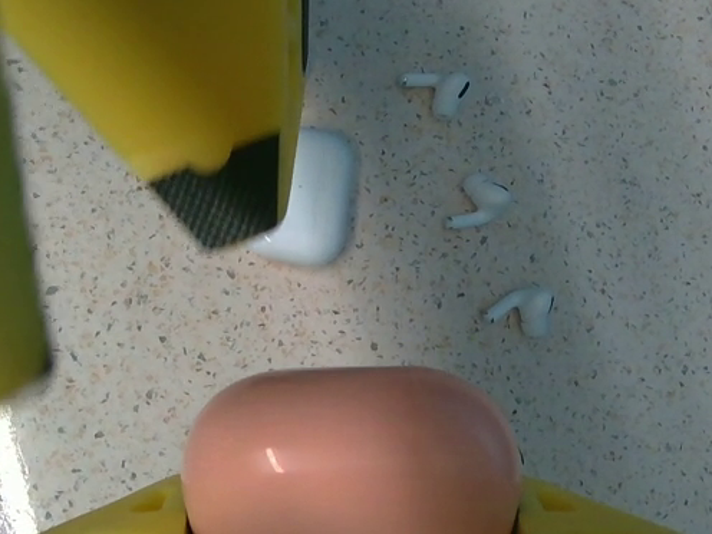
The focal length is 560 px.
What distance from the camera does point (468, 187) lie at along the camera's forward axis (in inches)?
10.64

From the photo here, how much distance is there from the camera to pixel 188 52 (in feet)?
0.232

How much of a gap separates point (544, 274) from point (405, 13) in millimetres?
146

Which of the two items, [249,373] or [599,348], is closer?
[249,373]

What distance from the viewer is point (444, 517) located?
2.48 inches

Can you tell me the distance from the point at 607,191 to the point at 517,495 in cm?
25.6

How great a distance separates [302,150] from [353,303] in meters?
0.070

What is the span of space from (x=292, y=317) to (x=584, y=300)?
0.144 m

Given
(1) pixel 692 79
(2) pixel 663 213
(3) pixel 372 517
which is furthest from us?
(1) pixel 692 79

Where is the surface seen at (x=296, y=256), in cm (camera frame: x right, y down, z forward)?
(-2.5, -0.4, 23.8)

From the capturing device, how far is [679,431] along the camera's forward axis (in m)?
0.275

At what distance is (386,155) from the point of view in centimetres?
26.9

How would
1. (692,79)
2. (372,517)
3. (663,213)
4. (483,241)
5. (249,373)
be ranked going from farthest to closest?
(692,79)
(663,213)
(483,241)
(249,373)
(372,517)

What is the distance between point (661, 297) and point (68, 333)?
28.0 cm

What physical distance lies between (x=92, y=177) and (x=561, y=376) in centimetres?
23.1

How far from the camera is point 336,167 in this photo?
9.55 inches

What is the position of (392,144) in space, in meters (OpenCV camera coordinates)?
(0.017, -0.058, 0.271)

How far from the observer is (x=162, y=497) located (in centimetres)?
8.0

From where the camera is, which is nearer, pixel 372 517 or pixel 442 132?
pixel 372 517

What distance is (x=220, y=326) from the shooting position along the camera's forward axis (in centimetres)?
23.8

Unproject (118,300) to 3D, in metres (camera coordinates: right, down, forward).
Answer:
(-0.099, 0.014, 0.232)

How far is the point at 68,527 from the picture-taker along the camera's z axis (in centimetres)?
6.8

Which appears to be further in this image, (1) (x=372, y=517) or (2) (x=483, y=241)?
(2) (x=483, y=241)
